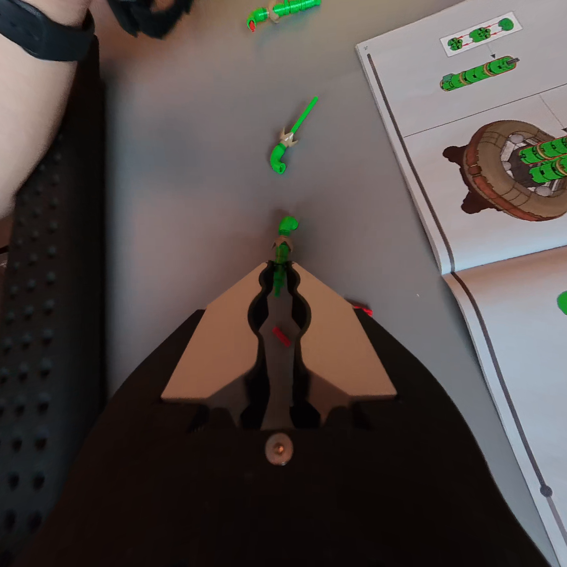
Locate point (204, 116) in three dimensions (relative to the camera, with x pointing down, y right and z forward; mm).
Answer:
(-151, -72, 215)

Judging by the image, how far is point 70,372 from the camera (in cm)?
16.5

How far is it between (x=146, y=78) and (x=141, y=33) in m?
0.068

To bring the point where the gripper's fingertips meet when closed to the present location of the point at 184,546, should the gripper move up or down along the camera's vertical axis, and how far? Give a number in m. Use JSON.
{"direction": "down", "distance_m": 0.056}

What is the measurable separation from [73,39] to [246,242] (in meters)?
0.165

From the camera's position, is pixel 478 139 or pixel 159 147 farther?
pixel 159 147

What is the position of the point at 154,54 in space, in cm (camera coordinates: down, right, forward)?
(-23.8, -13.5, 24.8)

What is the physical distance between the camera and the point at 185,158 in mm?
210

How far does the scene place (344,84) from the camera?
7.40 inches

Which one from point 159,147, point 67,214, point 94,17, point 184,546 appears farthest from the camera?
point 94,17

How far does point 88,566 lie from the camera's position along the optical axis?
0.121ft

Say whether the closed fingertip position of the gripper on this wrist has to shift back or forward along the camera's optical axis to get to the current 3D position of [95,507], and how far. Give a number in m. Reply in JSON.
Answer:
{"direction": "back", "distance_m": 0.111}

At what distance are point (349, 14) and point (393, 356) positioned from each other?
28.1 cm

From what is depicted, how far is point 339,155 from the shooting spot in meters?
0.176

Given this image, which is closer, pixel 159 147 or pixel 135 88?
pixel 159 147

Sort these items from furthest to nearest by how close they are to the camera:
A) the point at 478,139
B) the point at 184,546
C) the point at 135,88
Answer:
the point at 135,88 > the point at 478,139 > the point at 184,546

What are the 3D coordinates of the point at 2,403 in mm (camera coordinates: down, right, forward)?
(86, -200, 170)

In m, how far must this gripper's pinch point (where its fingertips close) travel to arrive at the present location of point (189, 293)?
0.078

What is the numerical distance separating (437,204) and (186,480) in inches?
7.04

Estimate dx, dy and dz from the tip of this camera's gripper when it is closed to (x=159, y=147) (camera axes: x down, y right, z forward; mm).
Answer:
(-112, -113, 66)

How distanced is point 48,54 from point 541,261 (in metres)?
0.322

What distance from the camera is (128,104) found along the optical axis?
241 millimetres

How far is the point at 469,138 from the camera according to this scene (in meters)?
0.155

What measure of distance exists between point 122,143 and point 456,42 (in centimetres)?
29.0

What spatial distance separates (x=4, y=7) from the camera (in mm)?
130

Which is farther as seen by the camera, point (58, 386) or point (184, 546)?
point (58, 386)

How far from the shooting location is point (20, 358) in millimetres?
175
